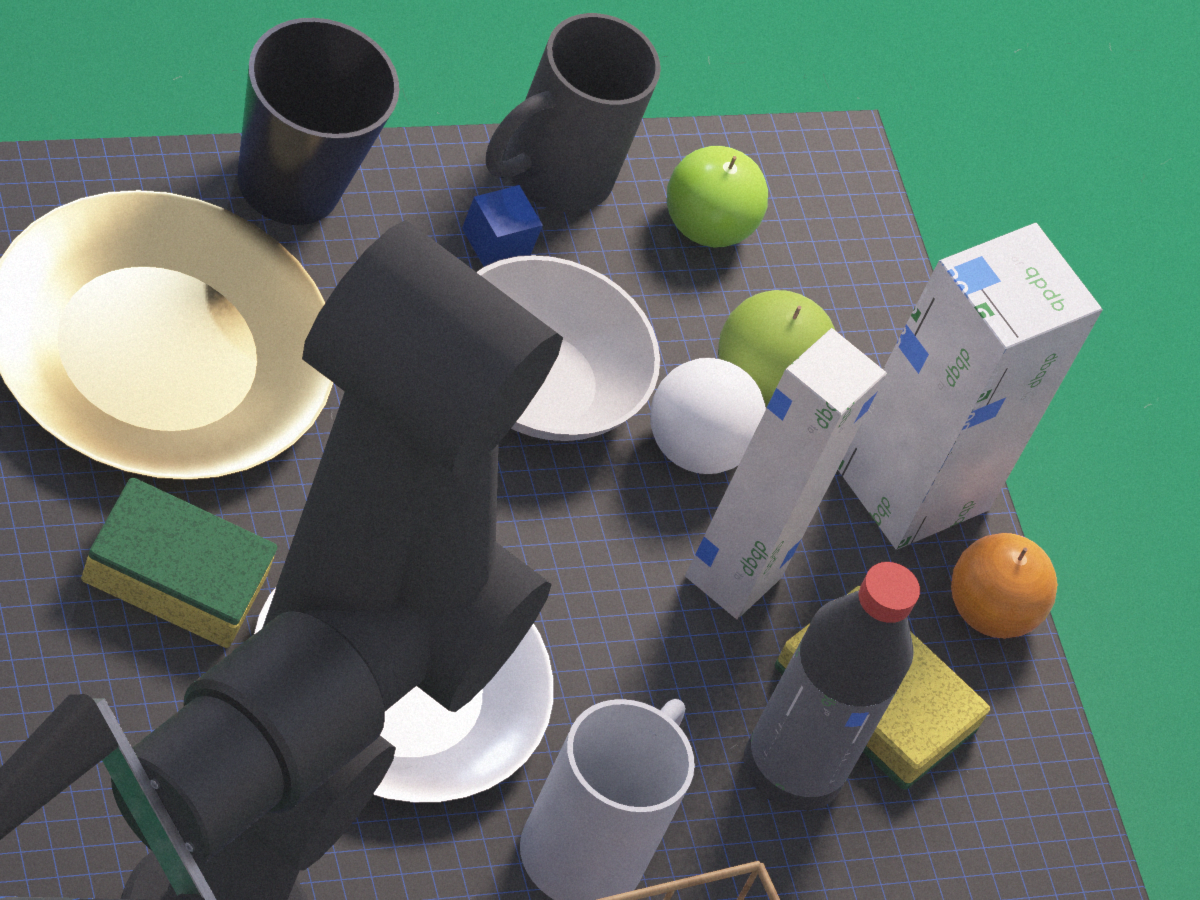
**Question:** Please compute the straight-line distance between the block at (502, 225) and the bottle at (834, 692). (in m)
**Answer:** 0.4 metres

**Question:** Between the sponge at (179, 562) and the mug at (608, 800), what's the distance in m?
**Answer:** 0.3 metres

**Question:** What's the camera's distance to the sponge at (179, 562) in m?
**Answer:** 2.7 metres

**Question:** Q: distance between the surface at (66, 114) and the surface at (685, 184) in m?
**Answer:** 0.9 metres

